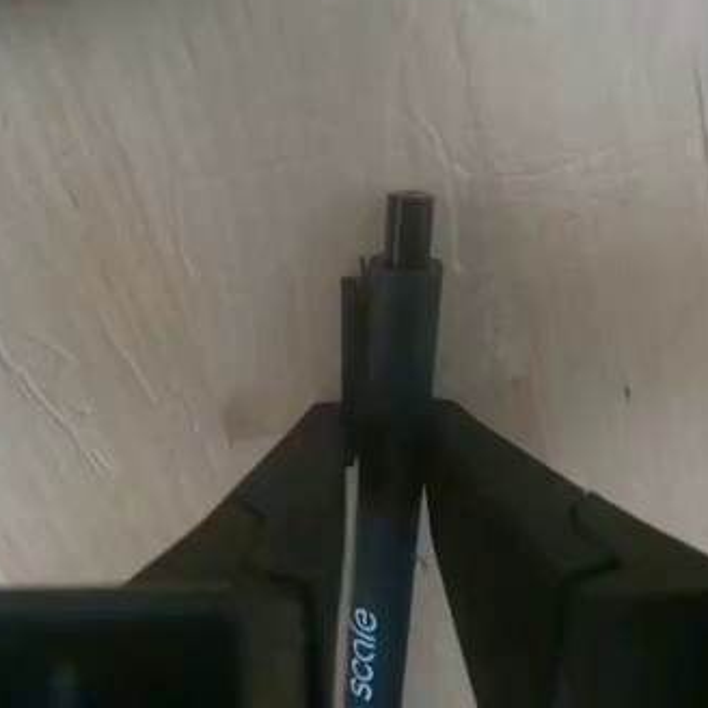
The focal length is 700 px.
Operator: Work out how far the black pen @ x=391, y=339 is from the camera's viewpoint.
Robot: 8.5 cm
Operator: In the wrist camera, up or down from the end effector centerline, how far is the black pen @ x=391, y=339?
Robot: 2.3 cm up
